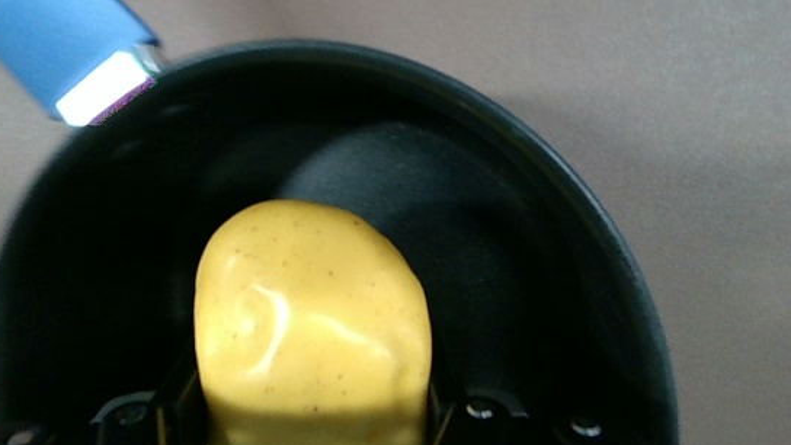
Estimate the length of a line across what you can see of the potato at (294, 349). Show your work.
Actual span ≈ 5.2 cm
Edges: (195, 349), (431, 349)
Span in the image = 431 - 195 = 236 px
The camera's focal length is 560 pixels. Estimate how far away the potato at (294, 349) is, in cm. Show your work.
Depth = focal length · actual span / span in the image = 560 · 5.2 / 236 = 12.3 cm
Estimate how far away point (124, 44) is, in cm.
14.1
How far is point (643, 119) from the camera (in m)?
0.188
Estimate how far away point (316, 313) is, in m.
0.119
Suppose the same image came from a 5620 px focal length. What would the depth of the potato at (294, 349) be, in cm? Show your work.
Depth = focal length · actual span / span in the image = 5620 · 5.2 / 236 = 123.8 cm
